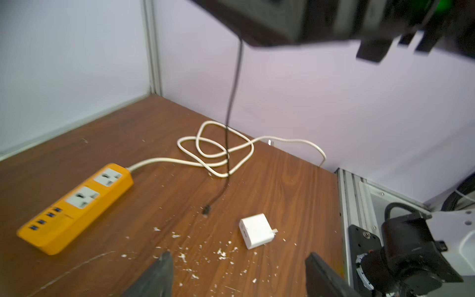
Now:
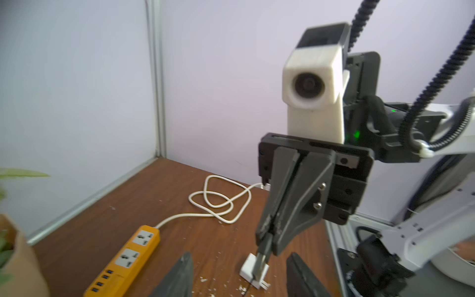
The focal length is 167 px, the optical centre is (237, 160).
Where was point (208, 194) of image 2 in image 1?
[201, 142]
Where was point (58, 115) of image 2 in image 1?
out of view
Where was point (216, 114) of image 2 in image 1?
[220, 37]
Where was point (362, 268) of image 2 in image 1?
[381, 253]
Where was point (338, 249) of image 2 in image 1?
[350, 226]
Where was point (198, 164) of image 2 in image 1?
[196, 107]
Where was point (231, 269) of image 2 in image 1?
[212, 229]
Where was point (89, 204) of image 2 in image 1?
[59, 133]
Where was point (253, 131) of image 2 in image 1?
[265, 66]
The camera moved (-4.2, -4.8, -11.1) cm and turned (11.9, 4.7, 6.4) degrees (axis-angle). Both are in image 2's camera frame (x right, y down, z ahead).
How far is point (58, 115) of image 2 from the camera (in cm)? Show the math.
Match in image 1: out of view, so can't triangulate
Depth ≈ 37.5 cm
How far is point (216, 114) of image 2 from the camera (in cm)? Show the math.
Match in image 1: (220, 37)
Lens distortion: small, but non-square pixels can throw off triangulation
Depth ≈ 62.7 cm
